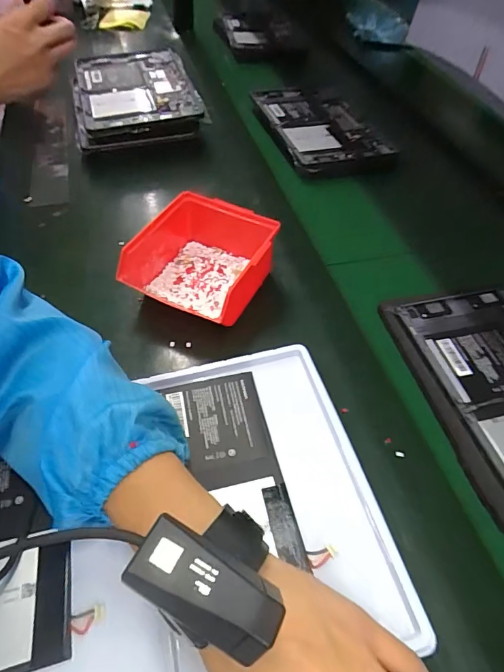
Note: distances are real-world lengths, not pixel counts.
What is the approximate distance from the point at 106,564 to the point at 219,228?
0.340 metres

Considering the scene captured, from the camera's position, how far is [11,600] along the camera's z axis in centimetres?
26.8

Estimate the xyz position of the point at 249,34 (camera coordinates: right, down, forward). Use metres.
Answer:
(-0.006, -0.689, 0.934)

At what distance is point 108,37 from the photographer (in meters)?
0.982

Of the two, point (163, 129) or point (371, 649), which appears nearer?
point (371, 649)

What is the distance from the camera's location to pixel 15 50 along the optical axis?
480mm

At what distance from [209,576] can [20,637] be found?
0.166 metres

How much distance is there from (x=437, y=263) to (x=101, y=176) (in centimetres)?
60.6

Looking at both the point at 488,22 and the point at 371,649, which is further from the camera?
the point at 488,22

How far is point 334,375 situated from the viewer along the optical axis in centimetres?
40.0

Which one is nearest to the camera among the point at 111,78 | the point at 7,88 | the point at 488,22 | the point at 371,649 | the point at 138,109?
the point at 371,649

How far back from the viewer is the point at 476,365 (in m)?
0.405

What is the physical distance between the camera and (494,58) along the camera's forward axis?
0.920 m

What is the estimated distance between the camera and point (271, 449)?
1.103 feet

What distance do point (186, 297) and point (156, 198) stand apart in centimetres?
22.3

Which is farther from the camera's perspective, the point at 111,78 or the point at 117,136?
the point at 111,78

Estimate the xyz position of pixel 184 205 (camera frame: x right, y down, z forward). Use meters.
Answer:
(-0.075, -0.145, 0.458)

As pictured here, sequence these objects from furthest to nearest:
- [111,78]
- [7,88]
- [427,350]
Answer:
1. [111,78]
2. [7,88]
3. [427,350]

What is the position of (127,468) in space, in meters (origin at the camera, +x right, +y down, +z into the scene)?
(-0.076, 0.081, 0.253)

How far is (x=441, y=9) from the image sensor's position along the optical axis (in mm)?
752

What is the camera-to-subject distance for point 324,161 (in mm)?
613

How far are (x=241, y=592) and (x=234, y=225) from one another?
1.190 ft

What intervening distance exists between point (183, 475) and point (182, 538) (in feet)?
0.236
